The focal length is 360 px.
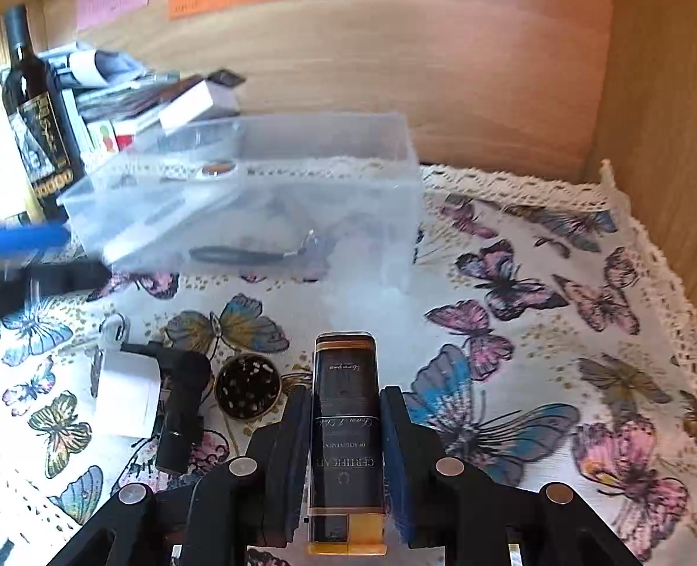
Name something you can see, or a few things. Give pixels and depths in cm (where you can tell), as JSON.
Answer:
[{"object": "dark bottle", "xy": [34, 115]}, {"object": "white card", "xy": [128, 397], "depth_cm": 13.3}, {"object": "butterfly cloth", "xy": [528, 333], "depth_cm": 19.8}, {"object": "clear plastic box", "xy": [258, 198]}, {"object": "black adapter", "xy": [184, 409], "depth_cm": 14.1}, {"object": "round metal grinder", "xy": [249, 387], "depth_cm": 17.0}]

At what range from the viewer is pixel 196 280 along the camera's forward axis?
0.240 metres

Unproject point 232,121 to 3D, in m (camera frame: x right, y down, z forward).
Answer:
(-0.110, -0.157, 0.311)

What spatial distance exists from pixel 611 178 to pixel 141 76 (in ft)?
1.786

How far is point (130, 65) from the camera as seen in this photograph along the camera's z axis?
344 millimetres

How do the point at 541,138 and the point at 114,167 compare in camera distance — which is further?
the point at 541,138

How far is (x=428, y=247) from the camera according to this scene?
10.33 inches

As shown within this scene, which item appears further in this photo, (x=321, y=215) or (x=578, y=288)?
(x=578, y=288)

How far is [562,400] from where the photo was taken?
0.144 metres

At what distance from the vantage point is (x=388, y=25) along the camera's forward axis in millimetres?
318

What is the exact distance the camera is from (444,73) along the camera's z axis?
342 millimetres

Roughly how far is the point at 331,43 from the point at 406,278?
0.296 metres

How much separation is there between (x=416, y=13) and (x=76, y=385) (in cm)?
44.1

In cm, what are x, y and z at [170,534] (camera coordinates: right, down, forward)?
(-3.8, 5.3, 5.7)

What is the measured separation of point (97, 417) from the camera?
0.128 meters

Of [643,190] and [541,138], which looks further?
[541,138]

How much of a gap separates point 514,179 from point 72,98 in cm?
48.5

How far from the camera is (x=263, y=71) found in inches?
14.68
